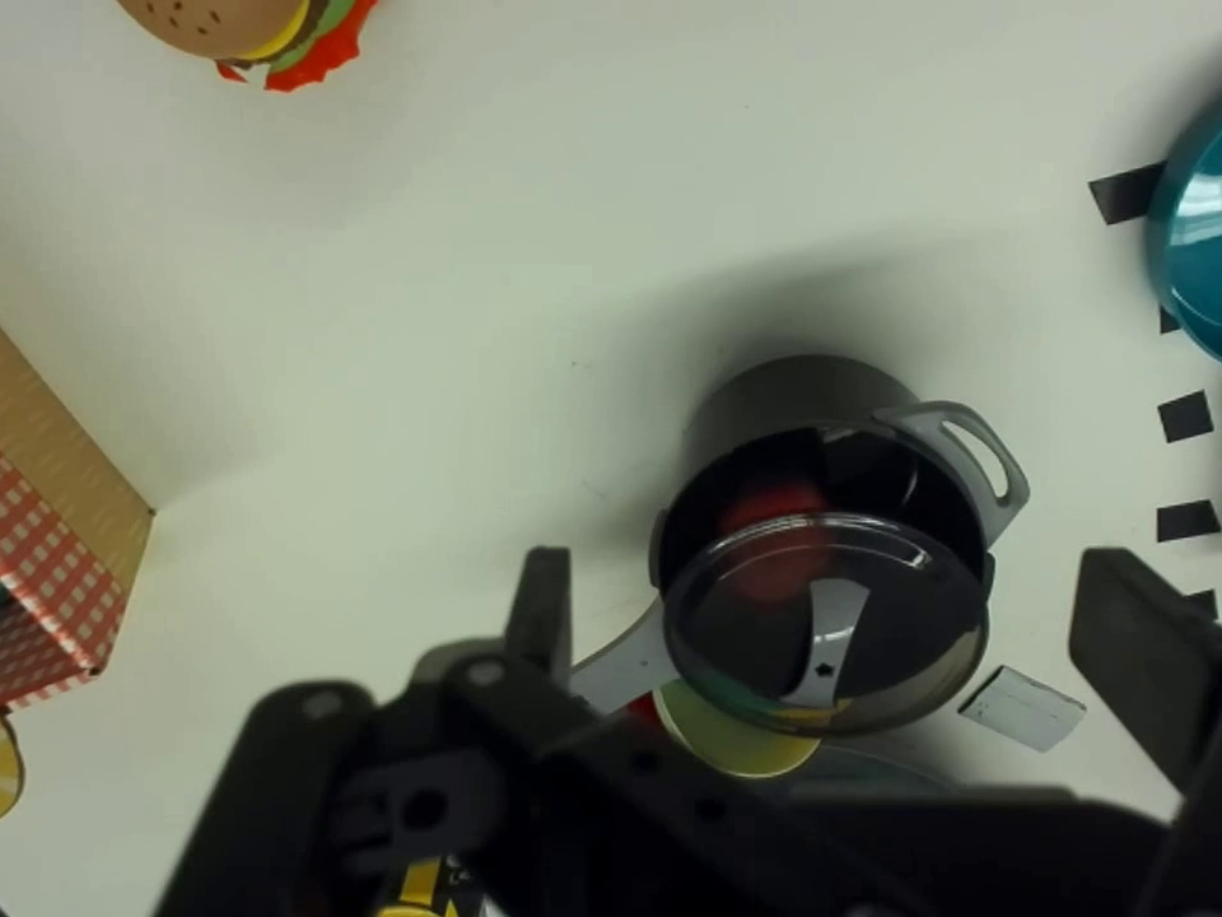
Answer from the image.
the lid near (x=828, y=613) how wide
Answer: about 4.4 in
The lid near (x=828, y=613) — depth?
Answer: about 12.2 in
